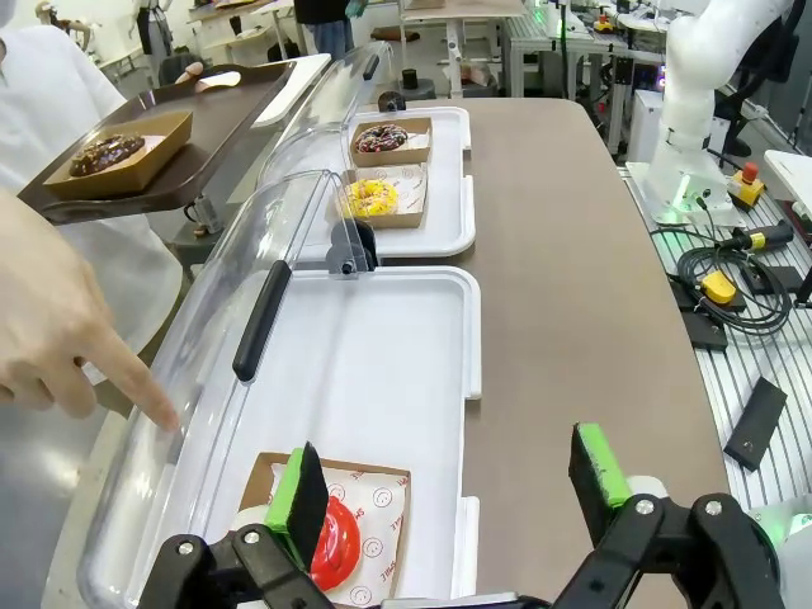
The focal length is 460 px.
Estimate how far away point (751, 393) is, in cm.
53.9
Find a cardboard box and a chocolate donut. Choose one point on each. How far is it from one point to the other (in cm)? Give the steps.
Cardboard box: at (401, 155), depth ≈ 74.3 cm
Chocolate donut: at (382, 138), depth ≈ 75.8 cm
Gap in the image plane ≈ 4.9 cm
Depth gap = 75.8 - 74.3 = 1.5 cm
Distance = sqrt(gap in the image plane^2 + depth gap^2) = sqrt(4.9^2 + 1.5^2) = 5.1 cm
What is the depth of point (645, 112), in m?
1.722
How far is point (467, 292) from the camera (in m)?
0.518
